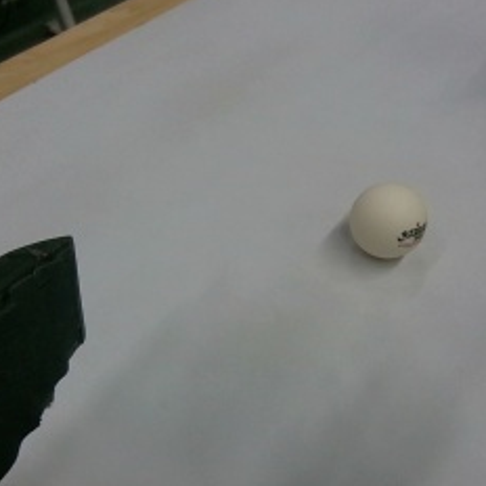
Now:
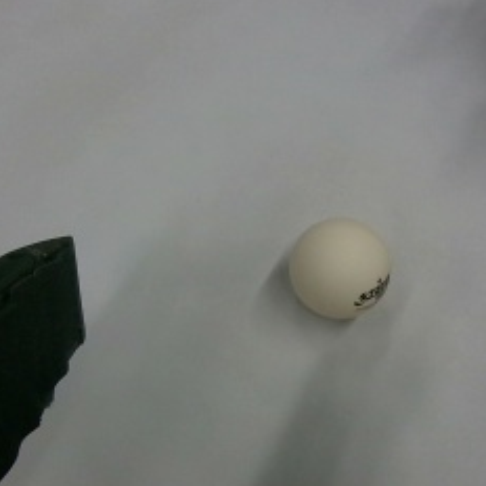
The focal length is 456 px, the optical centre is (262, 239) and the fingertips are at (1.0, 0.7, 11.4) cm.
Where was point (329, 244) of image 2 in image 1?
[378, 196]
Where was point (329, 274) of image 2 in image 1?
[378, 218]
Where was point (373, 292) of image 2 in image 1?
[413, 232]
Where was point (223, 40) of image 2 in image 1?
[309, 72]
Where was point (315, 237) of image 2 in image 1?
[368, 194]
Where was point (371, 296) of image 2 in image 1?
[411, 235]
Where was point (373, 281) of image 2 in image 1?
[413, 224]
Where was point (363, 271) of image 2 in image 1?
[405, 217]
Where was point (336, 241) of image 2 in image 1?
[383, 194]
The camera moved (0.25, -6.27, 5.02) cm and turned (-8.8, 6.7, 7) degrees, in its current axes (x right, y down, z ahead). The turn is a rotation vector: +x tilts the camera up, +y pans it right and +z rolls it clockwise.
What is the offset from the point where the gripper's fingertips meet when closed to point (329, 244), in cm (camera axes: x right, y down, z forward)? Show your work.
Same point in image 1: (378, 196)
Lens distortion: small
With the camera's turn undone = (378, 196) rotated by (8.8, -6.7, -7) degrees = (315, 115)
Parallax in y = 115 - 244 = -129 px
Pixels from centre = 115 - 239 = -124 px
Depth = (focal length * move down - pixels from centre * move ahead) / parallax = (456 * (-6.27) - (-124) * 5.02) / (-129) = (-2859.12 - (-622.48)) / (-129) = -2236.64 / (-129) = 17.3 cm
Right of the camera = (x - centre x) * depth / focal length = (329 - 262) * 17.3 / 456 = 2.5 cm
Down from the camera = (y - centre y) * depth / focal length = (244 - 239) * 17.3 / 456 = 0.2 cm
From the fingertips = (right, down, depth) - fingertips = (2.5, 0.2, 17.3) - (1.0, 0.7, 11.4) = (1.5, -0.5, 5.9) cm
Between the fingers? no
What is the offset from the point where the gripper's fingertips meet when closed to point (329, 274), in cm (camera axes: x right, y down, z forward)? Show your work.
Same point in image 1: (378, 218)
Lens distortion: small
With the camera's turn undone = (378, 218) rotated by (8.8, -6.7, -7) degrees = (317, 137)
Parallax in y = 137 - 274 = -137 px
Pixels from centre = 137 - 239 = -102 px
Depth = (focal length * move down - pixels from centre * move ahead) / parallax = (456 * (-6.27) - (-102) * 5.02) / (-137) = (-2859.12 - (-512.04)) / (-137) = -2347.08 / (-137) = 17.1 cm
Right of the camera = (x - centre x) * depth / focal length = (329 - 262) * 17.1 / 456 = 2.5 cm
Down from the camera = (y - centre y) * depth / focal length = (274 - 239) * 17.1 / 456 = 1.3 cm
From the fingertips = (right, down, depth) - fingertips = (2.5, 1.3, 17.1) - (1.0, 0.7, 11.4) = (1.5, 0.6, 5.7) cm
Between the fingers? no
